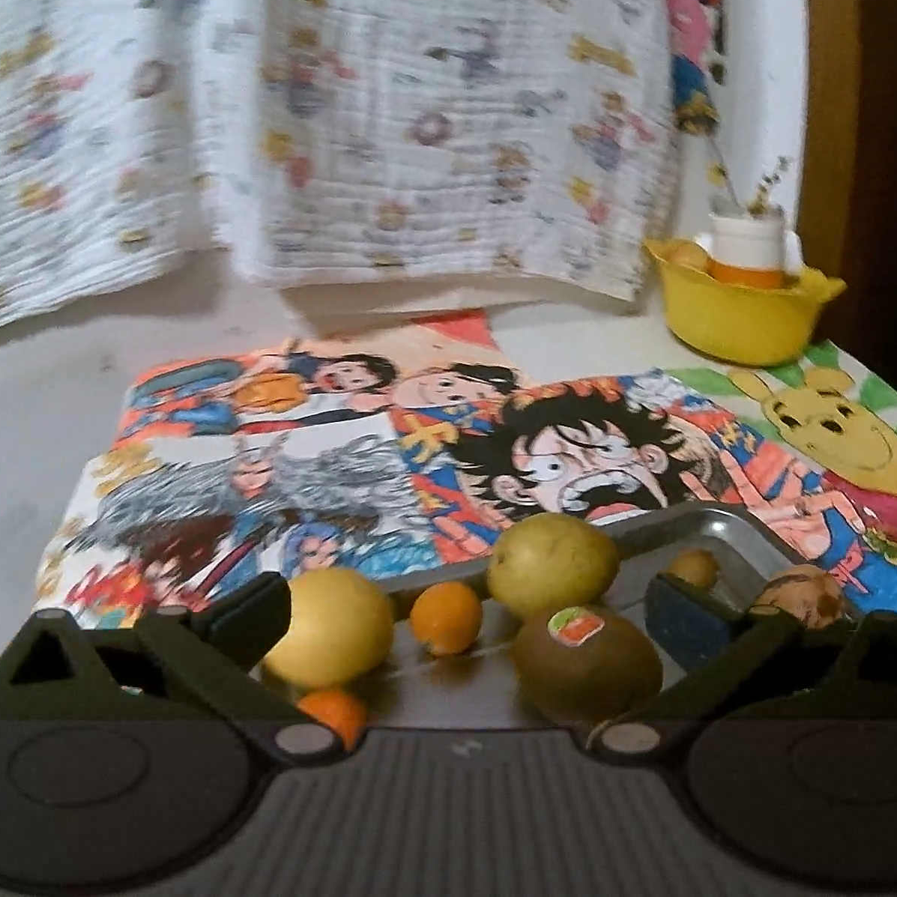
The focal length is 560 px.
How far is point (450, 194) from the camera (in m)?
0.490
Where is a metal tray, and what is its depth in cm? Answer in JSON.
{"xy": [418, 689], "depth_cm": 23.6}
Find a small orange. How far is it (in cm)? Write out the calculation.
Position in the image: (447, 614)
Opposite edges: (422, 592), (472, 642)
Apparent size = sqrt((472 - 422)^2 + (642 - 592)^2) = 71 px
Physical size: about 3.3 cm
Depth = focal length * physical size / apparent size = 560 * 3.3 / 71 = 26.0 cm
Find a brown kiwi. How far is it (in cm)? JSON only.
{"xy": [584, 665], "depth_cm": 19.8}
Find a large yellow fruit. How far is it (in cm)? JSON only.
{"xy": [339, 635], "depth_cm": 21.9}
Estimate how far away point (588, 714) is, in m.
0.194
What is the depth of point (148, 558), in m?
0.283
